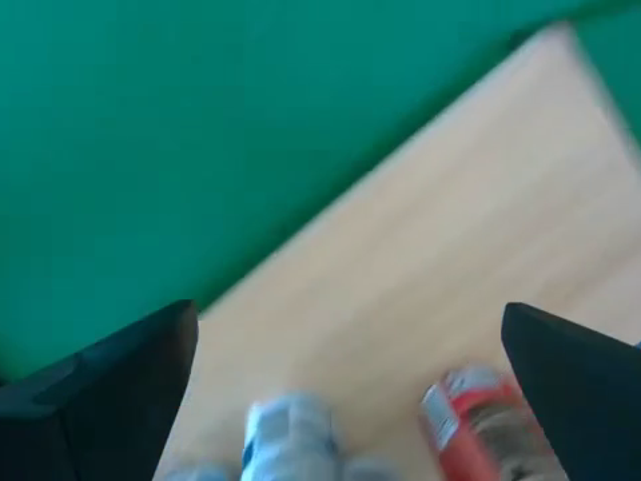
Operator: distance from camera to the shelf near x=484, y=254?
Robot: 24.8 centimetres.
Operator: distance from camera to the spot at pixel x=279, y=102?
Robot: 26.0 centimetres.
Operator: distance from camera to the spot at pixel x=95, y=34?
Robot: 24.2 centimetres.
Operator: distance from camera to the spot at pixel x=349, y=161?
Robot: 27.3 centimetres.
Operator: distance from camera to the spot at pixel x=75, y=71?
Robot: 24.7 centimetres.
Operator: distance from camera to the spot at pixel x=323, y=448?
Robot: 22.7 centimetres.
